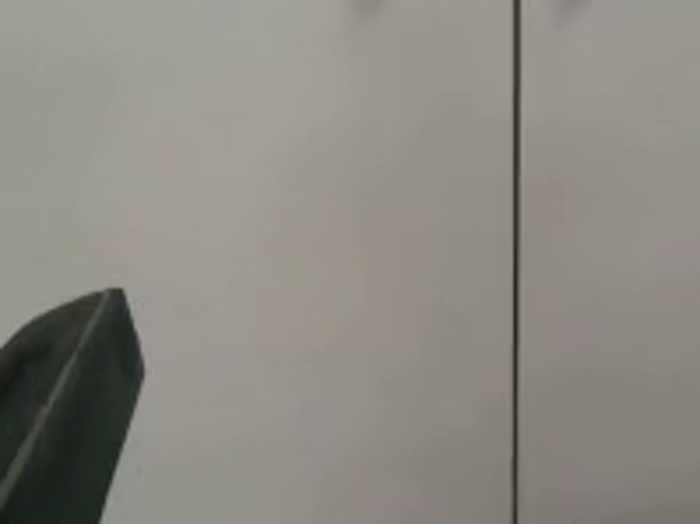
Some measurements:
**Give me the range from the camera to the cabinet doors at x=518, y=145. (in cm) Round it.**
50 cm

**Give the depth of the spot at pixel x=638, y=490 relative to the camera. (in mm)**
622 mm

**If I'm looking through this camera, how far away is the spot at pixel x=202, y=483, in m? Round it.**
0.66 m

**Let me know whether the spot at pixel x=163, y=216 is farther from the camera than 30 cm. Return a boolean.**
True

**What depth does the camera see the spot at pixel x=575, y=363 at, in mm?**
568 mm

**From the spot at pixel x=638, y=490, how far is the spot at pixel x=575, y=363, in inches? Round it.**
4 in

